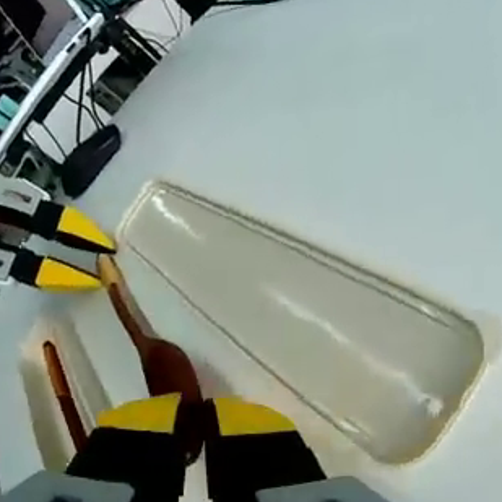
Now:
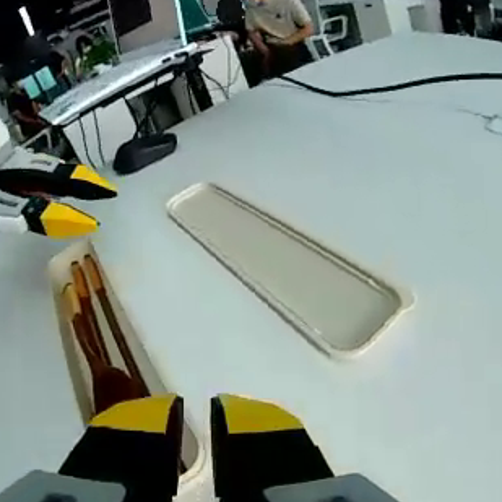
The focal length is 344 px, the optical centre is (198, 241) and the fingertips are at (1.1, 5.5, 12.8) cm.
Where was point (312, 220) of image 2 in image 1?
[306, 209]
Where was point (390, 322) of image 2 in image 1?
[472, 390]
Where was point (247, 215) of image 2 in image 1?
[216, 220]
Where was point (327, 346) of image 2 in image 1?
[384, 455]
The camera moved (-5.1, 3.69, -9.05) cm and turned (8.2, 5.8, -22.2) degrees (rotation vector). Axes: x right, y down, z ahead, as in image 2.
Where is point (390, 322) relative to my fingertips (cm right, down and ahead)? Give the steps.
Same point in image 1: (472, 390)
Lens distortion: too large to triangulate
Depth by eye ≈ 15.6 cm
Right of the camera ≈ 10.0 cm
Down from the camera ≈ 4.3 cm
Offset = (right, down, depth) - fingertips = (10.0, 4.3, 15.6) - (1.1, 5.5, 12.8) = (8.9, -1.2, 2.8) cm
Would closing now pinch that exact spot? no
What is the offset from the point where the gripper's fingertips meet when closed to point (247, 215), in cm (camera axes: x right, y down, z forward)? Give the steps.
Same point in image 1: (216, 220)
Lens distortion: small
With the camera's turn undone = (216, 220) rotated by (-8.2, -5.8, 22.2) degrees = (179, 270)
Disparity in x = 179 - 247 = -68 px
Pixels from centre = 179 - 198 = -19 px
Depth = (focal length × move right - pixels from centre × move ahead) / disparity = (344 × (-5.1) - (-19) × (-9.05)) / (-68) = (-1754.4 - 171.95) / (-68) = -1926.35 / (-68) = 28.3 cm
Right of the camera = (x - centre x) × depth / focal length = (247 - 198) × 28.3 / 344 = 4.0 cm
Down from the camera = (y - centre y) × depth / focal length = (215 - 241) × 28.3 / 344 = -2.1 cm
Offset = (right, down, depth) - fingertips = (4.0, -2.1, 28.3) - (1.1, 5.5, 12.8) = (2.9, -7.6, 15.5) cm
Would closing now pinch that exact spot? no
